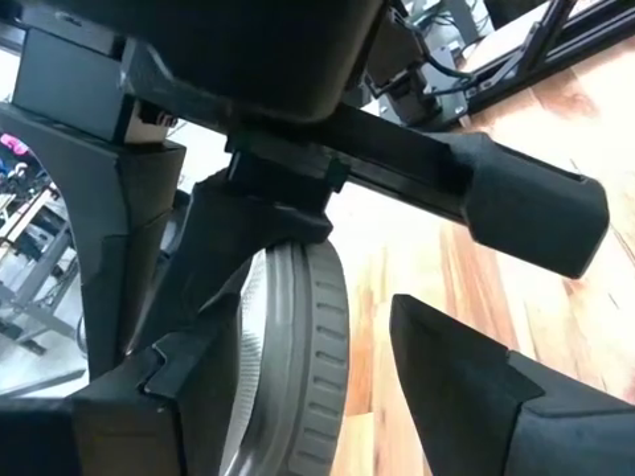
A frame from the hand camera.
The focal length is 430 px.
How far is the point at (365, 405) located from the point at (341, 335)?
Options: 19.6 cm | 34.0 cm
34.0 cm
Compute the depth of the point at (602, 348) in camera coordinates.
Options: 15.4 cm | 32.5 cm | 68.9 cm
32.5 cm
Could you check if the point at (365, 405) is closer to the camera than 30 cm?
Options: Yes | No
No
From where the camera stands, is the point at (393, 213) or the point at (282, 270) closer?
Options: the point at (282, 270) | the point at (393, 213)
the point at (282, 270)
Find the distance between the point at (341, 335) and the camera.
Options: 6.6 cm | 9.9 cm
9.9 cm
